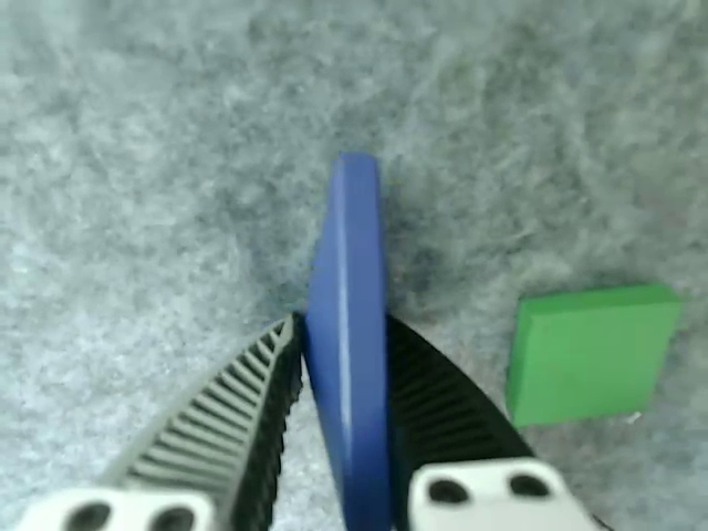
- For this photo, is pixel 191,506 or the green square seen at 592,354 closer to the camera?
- pixel 191,506
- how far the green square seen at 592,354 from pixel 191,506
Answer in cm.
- 9.4 cm
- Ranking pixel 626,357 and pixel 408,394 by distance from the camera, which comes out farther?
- pixel 626,357
